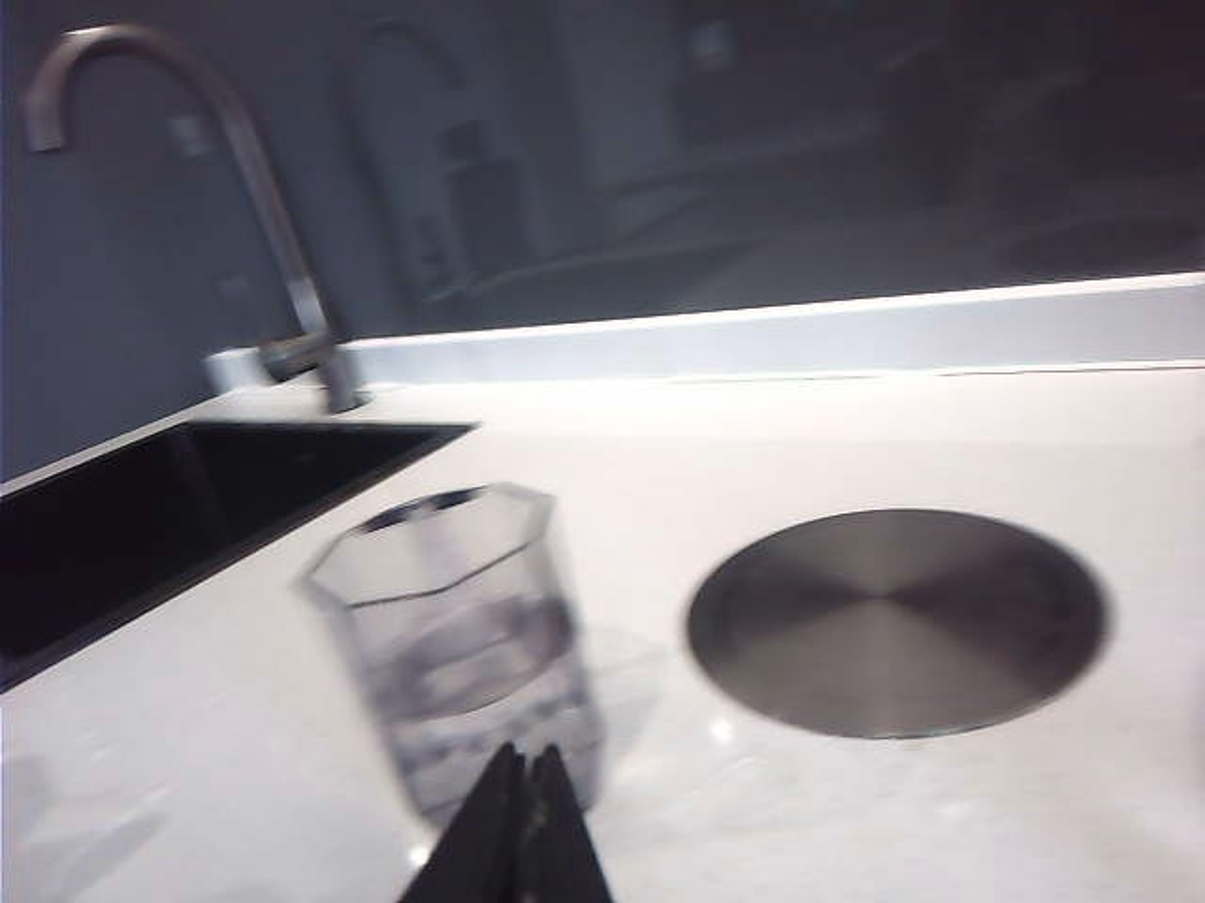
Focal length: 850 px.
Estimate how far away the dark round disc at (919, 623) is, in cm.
33.3
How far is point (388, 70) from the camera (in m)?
0.783
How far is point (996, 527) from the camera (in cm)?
40.5
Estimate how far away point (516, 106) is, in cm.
72.9
